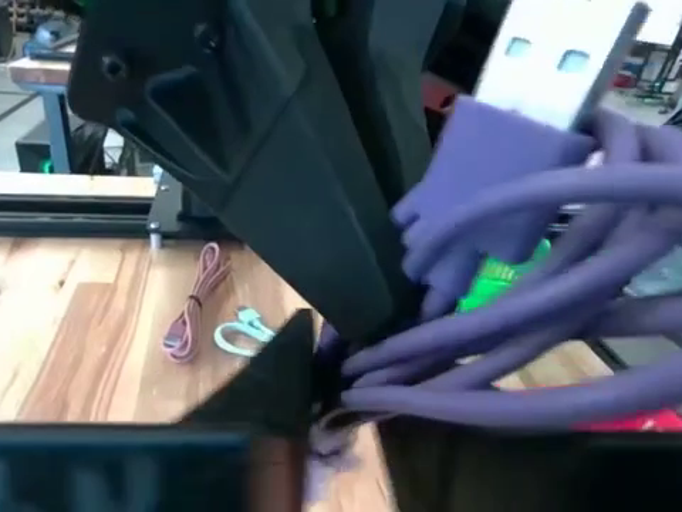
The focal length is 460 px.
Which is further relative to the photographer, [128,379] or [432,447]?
[128,379]

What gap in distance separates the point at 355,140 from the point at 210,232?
468 mm

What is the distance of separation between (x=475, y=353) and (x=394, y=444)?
2.5 cm

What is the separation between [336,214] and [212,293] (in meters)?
0.397

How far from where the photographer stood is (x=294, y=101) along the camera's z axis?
7.1 centimetres

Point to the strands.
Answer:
[370, 373]

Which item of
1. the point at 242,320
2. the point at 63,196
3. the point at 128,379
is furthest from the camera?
the point at 63,196

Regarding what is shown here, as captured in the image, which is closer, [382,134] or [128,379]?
[382,134]

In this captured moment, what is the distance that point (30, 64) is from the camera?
1350 millimetres

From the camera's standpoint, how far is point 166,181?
599 mm

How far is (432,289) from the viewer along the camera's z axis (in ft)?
0.236

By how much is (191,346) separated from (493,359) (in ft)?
1.085

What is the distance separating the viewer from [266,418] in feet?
0.192

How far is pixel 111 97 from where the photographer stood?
3.52 inches

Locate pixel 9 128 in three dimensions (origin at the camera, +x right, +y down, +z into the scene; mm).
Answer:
(-2470, -951, 3189)

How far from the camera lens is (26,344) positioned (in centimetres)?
34.9

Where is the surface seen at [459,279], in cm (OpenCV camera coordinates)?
(1.7, 0.3, 6.9)

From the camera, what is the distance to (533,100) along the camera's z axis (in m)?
0.064
